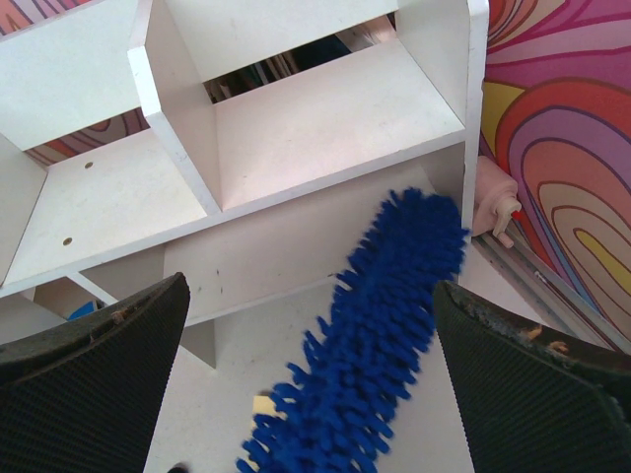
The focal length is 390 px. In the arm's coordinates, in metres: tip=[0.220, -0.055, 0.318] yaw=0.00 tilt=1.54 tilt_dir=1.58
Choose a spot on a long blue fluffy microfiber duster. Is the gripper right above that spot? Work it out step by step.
Long blue fluffy microfiber duster: pixel (329, 429)
Where the gripper would land: (376, 406)
Gap right in the image ~ -0.032 m
Gap up in the image ~ -0.016 m
Image right, in the arm's axes = (cos(yaw), sin(yaw)) = (cos(0.00), sin(0.00)) = (1.000, 0.000)
Image up, in the arm's axes = (-sin(yaw), cos(yaw)) = (0.000, 1.000)
Move = gap right * image right + gap up * image up = -0.032 * (1.000, 0.000) + (-0.016) * (0.000, 1.000) = (-0.032, -0.016) m
Goal = tip + move = (0.220, -0.055) + (-0.032, -0.016) = (0.188, -0.071) m
Distance to move = sqrt((-0.032)**2 + (-0.016)**2) = 0.036 m
Lined up (within 0.02 m)? 0.036 >= 0.02, so no
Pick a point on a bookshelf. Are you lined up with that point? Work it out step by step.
Bookshelf: pixel (257, 187)
Where the gripper would land: (376, 406)
Gap right in the image ~ -0.060 m
Gap up in the image ~ 0.130 m
Image right, in the arm's axes = (cos(yaw), sin(yaw)) = (cos(0.00), sin(0.00)) = (1.000, 0.000)
Image up, in the arm's axes = (-sin(yaw), cos(yaw)) = (0.000, 1.000)
Move = gap right * image right + gap up * image up = -0.060 * (1.000, 0.000) + 0.130 * (0.000, 1.000) = (-0.060, 0.130) m
Goal = tip + move = (0.220, -0.055) + (-0.060, 0.130) = (0.160, 0.075) m
Distance to move = sqrt((-0.060)**2 + 0.130**2) = 0.143 m
Lined up (within 0.02 m)? 0.143 >= 0.02, so no
